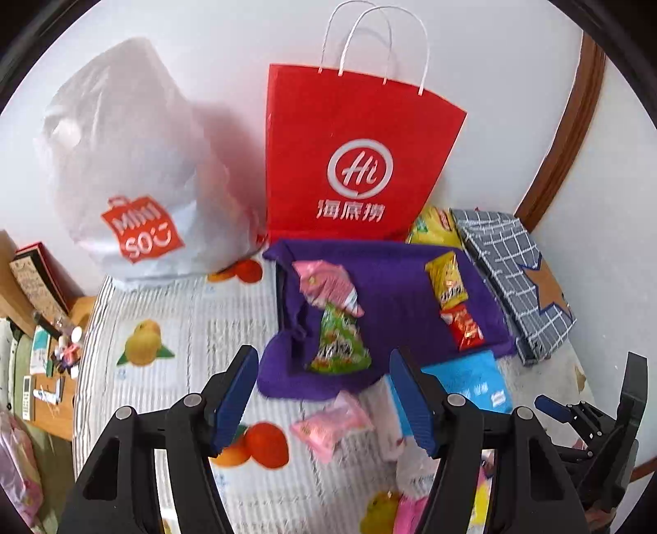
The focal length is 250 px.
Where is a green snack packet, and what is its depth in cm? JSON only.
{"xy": [341, 355], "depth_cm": 24.7}
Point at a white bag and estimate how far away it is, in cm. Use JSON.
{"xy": [144, 197], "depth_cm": 19.8}
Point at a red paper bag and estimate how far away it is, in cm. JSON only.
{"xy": [359, 150], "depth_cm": 26.6}
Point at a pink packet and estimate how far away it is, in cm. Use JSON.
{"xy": [329, 425], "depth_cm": 21.6}
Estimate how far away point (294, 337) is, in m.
0.271
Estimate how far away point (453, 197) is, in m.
0.491
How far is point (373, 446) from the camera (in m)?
0.225
